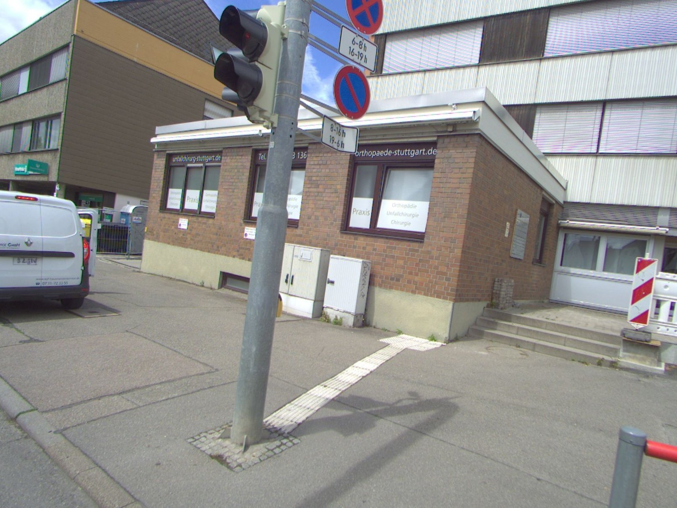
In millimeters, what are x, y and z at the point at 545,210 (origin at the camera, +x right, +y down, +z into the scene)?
(5694, -1163, 11267)

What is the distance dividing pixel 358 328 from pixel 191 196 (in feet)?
24.5

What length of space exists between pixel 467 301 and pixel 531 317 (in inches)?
59.5

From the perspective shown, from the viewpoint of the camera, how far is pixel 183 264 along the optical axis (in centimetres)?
1252

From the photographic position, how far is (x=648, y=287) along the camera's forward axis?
21.2ft

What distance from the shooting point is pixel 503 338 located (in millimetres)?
7341

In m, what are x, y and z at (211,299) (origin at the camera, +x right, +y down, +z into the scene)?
(-2.97, 1.03, 9.94)

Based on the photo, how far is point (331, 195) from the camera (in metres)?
9.05

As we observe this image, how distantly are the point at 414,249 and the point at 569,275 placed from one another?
7.50m

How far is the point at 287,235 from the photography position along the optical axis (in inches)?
123

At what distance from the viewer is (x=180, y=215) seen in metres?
12.8

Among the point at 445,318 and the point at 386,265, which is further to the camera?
the point at 386,265

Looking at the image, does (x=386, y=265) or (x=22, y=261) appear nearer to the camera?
(x=22, y=261)

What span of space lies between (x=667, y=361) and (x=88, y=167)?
886 inches

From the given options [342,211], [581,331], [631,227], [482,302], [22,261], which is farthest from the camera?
[631,227]

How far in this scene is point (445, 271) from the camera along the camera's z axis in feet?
23.8

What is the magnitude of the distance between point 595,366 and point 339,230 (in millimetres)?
5201

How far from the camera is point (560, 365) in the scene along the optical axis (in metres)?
6.22

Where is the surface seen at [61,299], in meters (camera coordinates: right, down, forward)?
(-4.15, 0.65, 6.46)

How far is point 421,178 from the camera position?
8.20 meters

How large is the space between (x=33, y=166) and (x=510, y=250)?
20.7 meters

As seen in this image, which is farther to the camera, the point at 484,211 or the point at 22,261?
the point at 484,211

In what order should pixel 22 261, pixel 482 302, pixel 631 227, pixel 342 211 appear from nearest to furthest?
pixel 22 261 < pixel 482 302 < pixel 342 211 < pixel 631 227
